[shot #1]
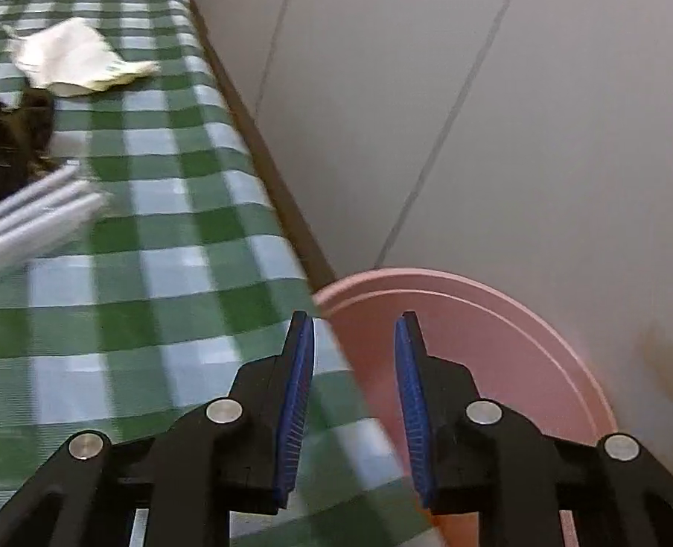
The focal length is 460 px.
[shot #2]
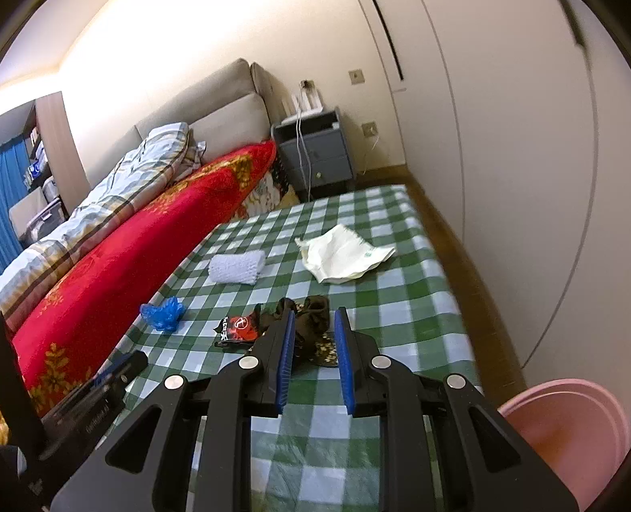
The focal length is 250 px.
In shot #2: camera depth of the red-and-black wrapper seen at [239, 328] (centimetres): 26.7
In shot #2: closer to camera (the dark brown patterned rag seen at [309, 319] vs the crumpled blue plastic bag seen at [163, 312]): dark brown patterned rag
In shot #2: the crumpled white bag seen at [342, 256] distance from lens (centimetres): 34.1
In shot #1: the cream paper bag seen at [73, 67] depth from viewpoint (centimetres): 30.1
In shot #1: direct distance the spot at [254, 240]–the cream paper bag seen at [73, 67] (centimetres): 22.9
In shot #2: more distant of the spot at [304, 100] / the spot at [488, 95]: spot at [304, 100]
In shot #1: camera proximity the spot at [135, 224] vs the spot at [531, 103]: spot at [135, 224]
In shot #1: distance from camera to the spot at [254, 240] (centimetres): 25.1
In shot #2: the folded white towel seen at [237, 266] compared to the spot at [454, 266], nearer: folded white towel seen at [237, 266]
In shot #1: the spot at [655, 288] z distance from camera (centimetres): 25.6
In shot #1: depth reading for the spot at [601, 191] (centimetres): 28.1
